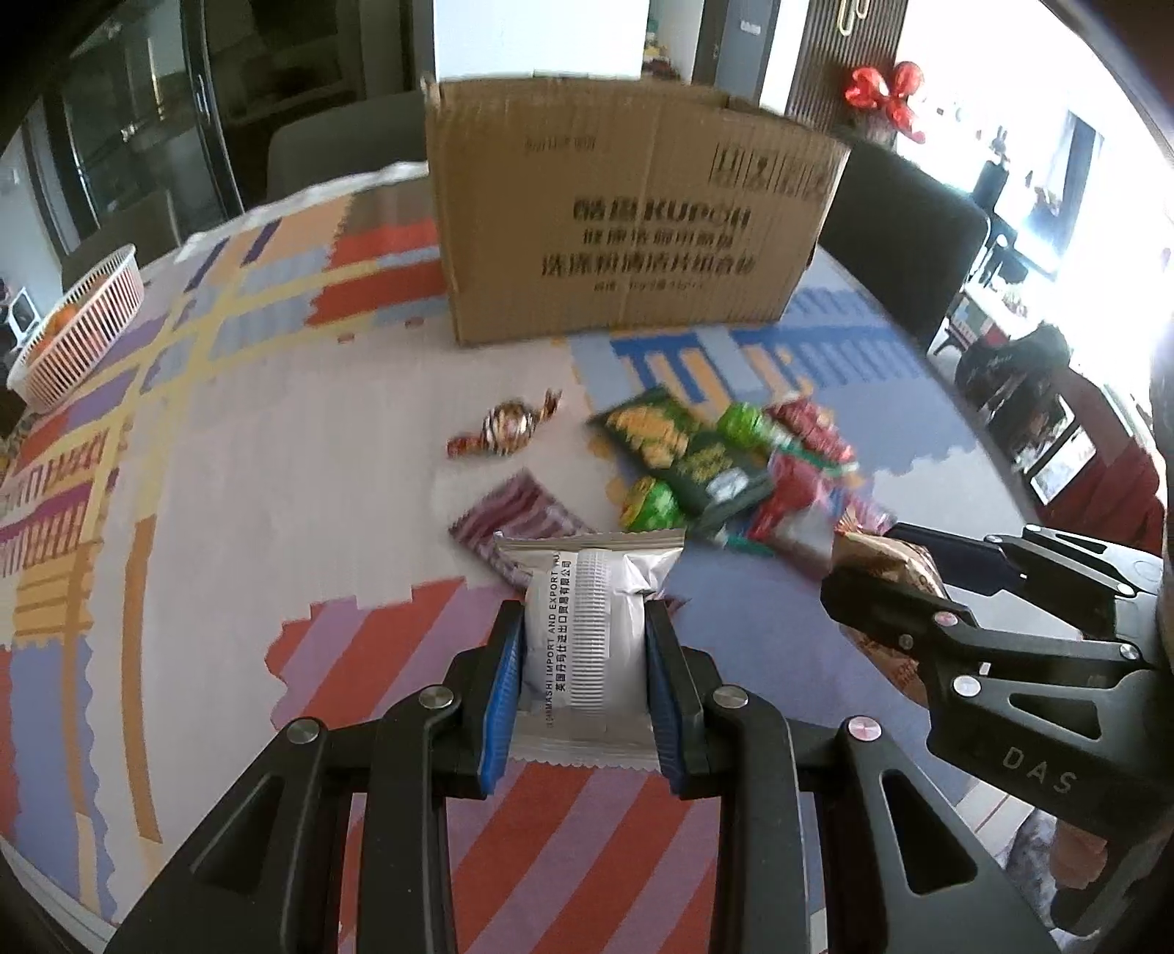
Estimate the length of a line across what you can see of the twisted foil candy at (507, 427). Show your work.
Real size ≈ 2.4 cm
Opposite edges: (493, 408), (522, 447)
Size in pixels = sqrt((522 - 493)^2 + (447 - 408)^2) = 49 px
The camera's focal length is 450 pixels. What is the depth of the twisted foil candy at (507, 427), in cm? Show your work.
Distance from the camera = focal length * real size / size in pixels = 450 * 2.4 / 49 = 22.0 cm
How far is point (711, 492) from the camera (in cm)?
19.0
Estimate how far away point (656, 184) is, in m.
0.183
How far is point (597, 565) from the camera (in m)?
0.109
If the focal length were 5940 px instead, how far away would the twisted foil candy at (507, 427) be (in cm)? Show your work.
Distance from the camera = focal length * real size / size in pixels = 5940 * 2.4 / 49 = 290.9 cm
